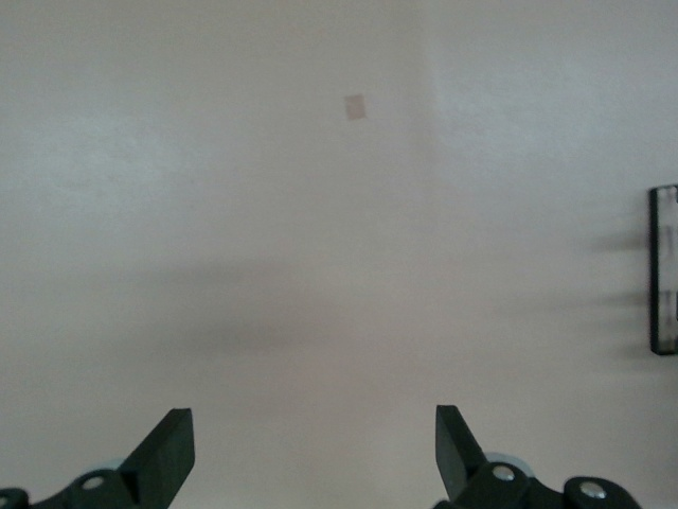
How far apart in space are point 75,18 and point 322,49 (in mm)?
315

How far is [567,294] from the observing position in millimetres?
546

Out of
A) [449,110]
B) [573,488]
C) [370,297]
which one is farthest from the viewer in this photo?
[370,297]

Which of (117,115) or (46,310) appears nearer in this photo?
(117,115)

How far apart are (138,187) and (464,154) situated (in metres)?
0.432

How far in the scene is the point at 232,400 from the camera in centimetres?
59.4

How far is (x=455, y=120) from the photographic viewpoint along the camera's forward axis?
51.5 centimetres

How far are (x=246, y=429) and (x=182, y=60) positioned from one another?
0.513 metres

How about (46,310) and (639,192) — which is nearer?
(639,192)

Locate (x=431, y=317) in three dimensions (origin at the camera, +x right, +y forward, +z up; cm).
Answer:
(12.2, 56.0, -8.0)

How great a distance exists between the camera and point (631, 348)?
555 millimetres

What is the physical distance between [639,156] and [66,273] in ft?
2.557

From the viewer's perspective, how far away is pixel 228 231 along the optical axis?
55.2cm

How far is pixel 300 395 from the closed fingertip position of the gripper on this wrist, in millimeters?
447

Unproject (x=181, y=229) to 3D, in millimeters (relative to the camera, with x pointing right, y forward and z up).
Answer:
(-218, 555, 40)

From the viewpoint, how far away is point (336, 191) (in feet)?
1.761

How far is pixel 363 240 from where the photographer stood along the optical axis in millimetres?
546

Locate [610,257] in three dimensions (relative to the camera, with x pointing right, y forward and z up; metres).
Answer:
(0.353, 0.535, 0.003)

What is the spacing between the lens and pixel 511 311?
554 mm

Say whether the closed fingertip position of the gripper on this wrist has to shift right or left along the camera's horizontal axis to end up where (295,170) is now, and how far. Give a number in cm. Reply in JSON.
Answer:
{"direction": "left", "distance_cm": 5.1}

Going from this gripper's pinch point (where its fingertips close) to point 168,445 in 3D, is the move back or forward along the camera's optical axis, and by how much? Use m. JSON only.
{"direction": "back", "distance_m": 0.035}

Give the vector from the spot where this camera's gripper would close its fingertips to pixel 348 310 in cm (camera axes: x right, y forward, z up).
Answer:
(1.8, 39.9, -0.8)

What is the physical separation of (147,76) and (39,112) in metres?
0.156

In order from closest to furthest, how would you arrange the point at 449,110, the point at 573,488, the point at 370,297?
the point at 573,488 < the point at 449,110 < the point at 370,297

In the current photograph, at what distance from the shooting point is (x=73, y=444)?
61.9 cm

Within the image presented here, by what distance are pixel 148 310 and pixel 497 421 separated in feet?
1.703

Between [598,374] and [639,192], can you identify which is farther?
[598,374]
